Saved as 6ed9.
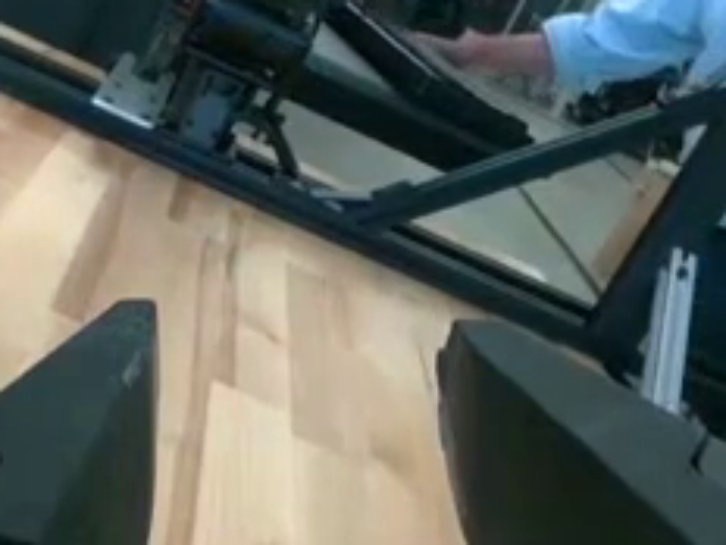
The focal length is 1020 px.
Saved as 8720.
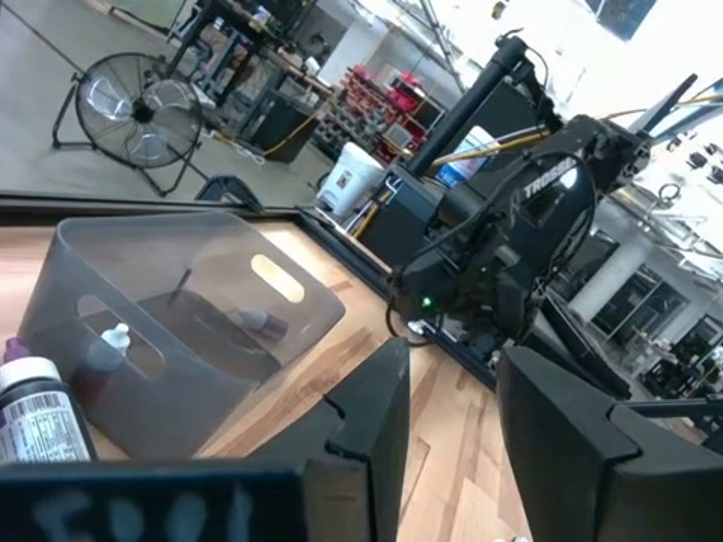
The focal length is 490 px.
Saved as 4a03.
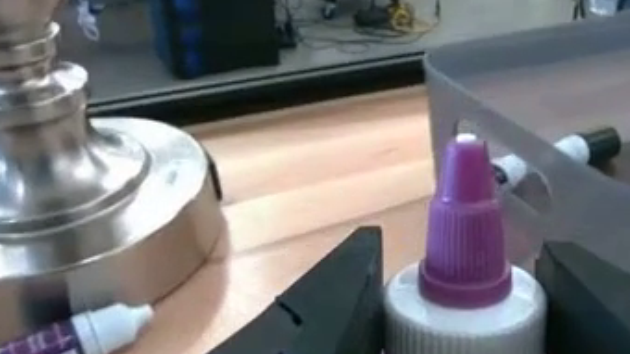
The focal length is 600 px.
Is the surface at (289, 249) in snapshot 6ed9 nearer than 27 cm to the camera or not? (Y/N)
N

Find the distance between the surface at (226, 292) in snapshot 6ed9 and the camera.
It's about 47.2 cm away.

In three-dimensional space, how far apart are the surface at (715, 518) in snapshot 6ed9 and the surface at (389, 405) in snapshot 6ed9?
Estimated: 39.7 cm.

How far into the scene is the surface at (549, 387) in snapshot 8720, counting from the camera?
Roughly 7.8 cm from the viewpoint.

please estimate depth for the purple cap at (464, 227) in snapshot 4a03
I'd say 8.5 cm.

